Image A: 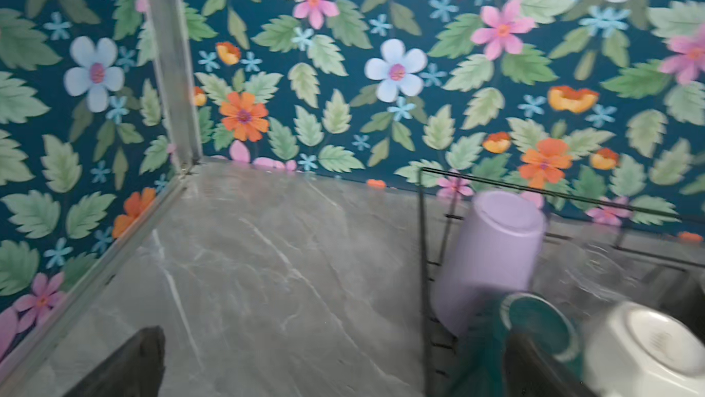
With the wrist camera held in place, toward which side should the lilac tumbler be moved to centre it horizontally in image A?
Left
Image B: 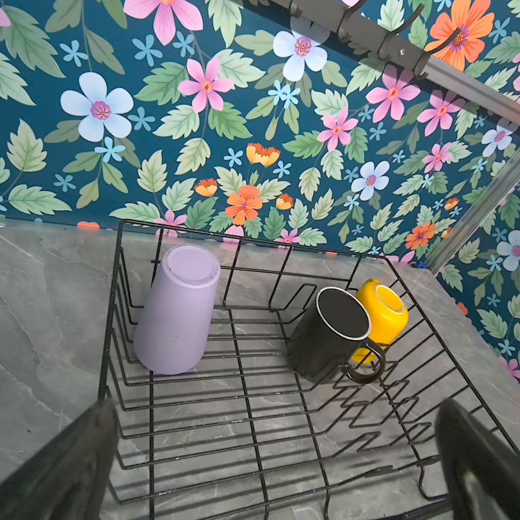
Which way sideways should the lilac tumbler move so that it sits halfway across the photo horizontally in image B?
Right
